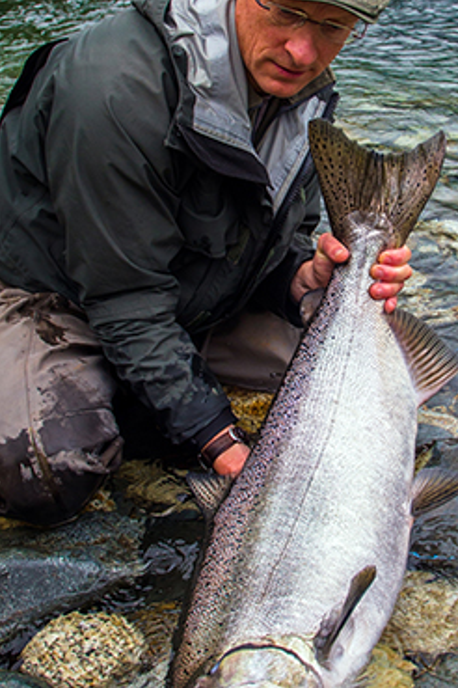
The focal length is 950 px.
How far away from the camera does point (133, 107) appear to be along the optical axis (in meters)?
2.93

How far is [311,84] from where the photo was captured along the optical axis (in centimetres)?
322

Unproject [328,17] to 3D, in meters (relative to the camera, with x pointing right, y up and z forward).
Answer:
(0.30, 1.00, 2.82)

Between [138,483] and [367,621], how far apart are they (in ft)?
4.22

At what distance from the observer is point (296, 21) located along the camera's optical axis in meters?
2.83

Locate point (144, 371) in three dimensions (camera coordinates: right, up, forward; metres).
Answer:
(-0.26, -0.08, 3.09)

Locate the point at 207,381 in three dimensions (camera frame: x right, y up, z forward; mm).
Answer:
(-66, -119, 3241)

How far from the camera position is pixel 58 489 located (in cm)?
328

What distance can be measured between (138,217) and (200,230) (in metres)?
0.32

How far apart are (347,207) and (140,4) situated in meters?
1.06

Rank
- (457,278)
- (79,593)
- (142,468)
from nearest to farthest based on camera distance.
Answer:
(79,593)
(142,468)
(457,278)

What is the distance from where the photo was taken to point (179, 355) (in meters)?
3.12

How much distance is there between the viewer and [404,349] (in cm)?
343

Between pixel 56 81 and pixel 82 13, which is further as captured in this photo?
pixel 82 13

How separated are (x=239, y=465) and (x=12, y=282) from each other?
1160 mm

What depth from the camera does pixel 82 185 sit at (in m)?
2.96

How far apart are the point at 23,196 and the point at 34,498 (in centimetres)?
104

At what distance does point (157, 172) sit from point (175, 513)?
1.26m

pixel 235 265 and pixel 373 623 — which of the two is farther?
pixel 235 265

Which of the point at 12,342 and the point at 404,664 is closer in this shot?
the point at 404,664

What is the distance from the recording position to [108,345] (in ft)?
10.4

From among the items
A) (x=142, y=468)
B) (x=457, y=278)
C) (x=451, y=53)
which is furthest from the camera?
(x=451, y=53)

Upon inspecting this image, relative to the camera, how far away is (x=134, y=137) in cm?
293
